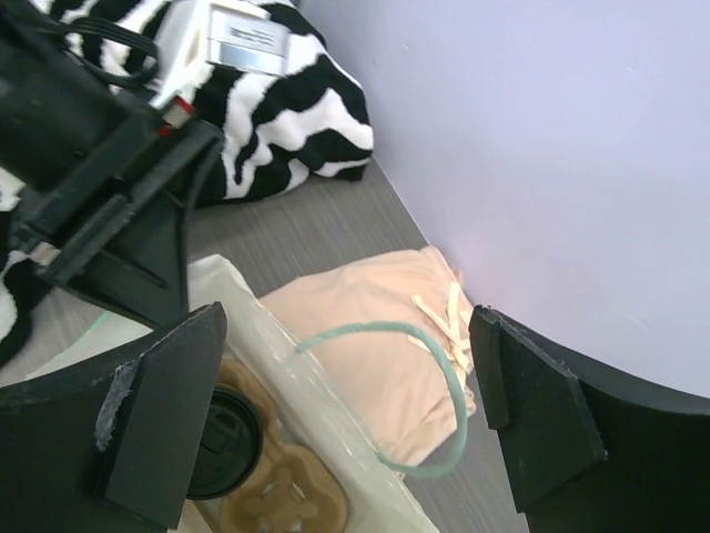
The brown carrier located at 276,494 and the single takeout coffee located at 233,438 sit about 13.5 centimetres from each other.
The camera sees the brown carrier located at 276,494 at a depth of 43.4 centimetres.
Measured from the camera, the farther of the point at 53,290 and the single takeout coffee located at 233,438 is the point at 53,290.
